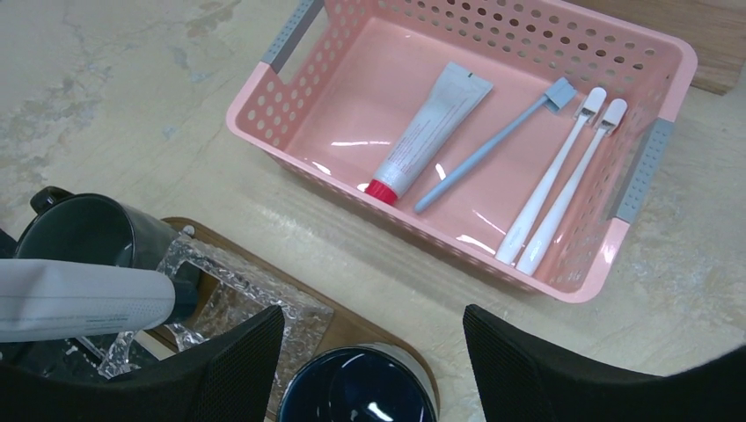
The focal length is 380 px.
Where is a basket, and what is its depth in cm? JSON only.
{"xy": [325, 120], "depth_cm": 38.2}
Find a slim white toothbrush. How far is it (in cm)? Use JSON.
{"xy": [532, 257], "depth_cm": 31.5}
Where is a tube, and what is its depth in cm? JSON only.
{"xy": [459, 91], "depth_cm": 35.5}
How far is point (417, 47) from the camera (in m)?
0.39
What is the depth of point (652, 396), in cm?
4.7
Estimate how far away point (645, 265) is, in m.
0.31
